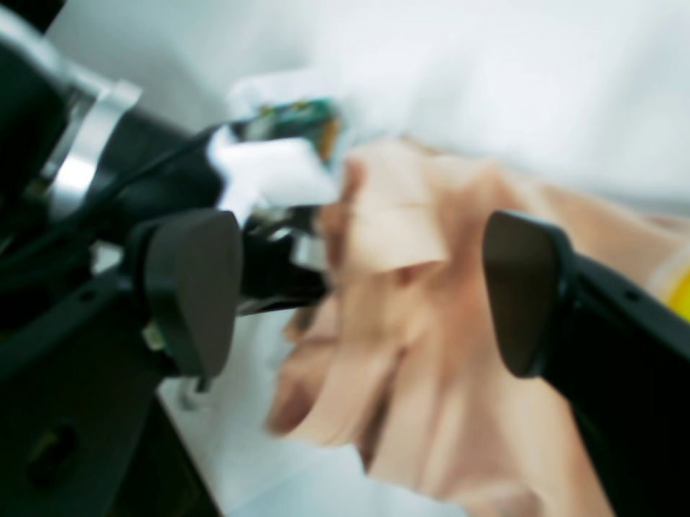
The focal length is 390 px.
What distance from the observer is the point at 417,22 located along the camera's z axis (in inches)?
11.20

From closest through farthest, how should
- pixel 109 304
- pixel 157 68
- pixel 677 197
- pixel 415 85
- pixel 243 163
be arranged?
1. pixel 109 304
2. pixel 243 163
3. pixel 677 197
4. pixel 415 85
5. pixel 157 68

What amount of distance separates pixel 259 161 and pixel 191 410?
266 millimetres

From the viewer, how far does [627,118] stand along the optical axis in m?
0.213

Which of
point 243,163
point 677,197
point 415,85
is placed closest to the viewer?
point 243,163

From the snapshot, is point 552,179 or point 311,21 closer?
point 552,179

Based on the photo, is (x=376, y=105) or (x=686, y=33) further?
(x=376, y=105)

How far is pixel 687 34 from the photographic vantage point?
20.8 cm

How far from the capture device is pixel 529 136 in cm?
23.5

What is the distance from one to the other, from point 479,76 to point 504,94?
0.88 inches

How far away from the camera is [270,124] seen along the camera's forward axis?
0.107 metres

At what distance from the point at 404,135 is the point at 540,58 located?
0.095 m

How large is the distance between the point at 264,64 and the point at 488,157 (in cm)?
21.8

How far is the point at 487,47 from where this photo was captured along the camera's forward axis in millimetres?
257

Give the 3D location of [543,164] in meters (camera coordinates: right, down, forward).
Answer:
(0.117, -0.055, 0.228)

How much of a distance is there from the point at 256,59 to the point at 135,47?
0.590ft

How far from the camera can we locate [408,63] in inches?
11.05

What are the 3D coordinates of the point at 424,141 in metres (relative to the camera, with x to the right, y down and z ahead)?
(0.054, -0.079, 0.264)

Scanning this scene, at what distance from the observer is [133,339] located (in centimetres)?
7.3

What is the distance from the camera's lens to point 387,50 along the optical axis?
0.291 m

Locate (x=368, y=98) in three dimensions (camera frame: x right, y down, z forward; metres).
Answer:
(0.018, -0.118, 0.290)

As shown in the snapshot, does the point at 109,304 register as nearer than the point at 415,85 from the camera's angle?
Yes

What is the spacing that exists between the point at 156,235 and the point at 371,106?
0.245 metres
